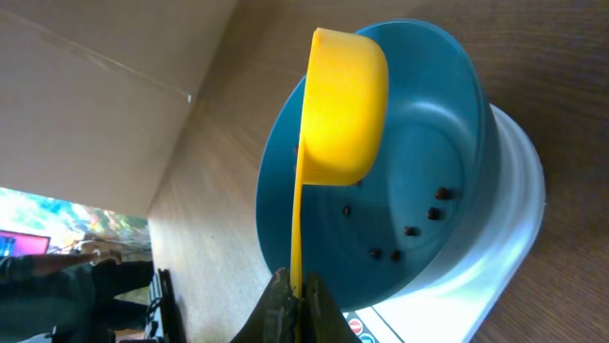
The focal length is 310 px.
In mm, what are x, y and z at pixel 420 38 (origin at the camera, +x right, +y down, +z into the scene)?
(65, -72, 168)

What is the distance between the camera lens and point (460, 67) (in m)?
0.145

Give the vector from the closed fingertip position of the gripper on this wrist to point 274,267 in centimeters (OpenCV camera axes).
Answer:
(-1.8, 2.8, 10.6)

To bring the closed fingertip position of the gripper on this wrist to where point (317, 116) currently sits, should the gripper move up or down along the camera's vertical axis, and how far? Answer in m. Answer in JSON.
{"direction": "up", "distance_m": 0.055}

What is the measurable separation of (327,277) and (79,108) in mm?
864

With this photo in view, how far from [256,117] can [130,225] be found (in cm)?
243.3

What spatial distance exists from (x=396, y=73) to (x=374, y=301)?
146 mm

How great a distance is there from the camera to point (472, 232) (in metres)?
0.154

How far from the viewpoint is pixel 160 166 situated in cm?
94.5

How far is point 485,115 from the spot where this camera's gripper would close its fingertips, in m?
0.096

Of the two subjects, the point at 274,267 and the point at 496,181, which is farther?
the point at 274,267

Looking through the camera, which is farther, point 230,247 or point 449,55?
point 230,247

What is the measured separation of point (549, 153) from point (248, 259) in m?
0.346

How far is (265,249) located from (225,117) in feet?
1.602

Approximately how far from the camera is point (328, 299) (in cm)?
7.2

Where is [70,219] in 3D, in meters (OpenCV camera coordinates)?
(-1.737, 0.365, 2.302)

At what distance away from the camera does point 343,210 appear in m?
0.248

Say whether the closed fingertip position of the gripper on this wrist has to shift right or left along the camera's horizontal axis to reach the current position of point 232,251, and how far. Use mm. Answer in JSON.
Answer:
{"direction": "left", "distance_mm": 103}

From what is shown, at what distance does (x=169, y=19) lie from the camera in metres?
0.800

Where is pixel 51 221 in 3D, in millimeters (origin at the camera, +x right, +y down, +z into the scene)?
(-1826, 368, 2235)

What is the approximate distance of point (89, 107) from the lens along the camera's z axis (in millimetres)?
799

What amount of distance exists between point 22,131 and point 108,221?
1.942 meters

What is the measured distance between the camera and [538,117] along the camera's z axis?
19.7 centimetres

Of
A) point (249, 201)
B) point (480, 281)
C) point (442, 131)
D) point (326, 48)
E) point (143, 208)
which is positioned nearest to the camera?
point (326, 48)

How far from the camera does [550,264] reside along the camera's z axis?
6.71 inches

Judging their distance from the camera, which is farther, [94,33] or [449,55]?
[94,33]

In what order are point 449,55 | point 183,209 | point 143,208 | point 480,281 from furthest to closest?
point 143,208 → point 183,209 → point 480,281 → point 449,55
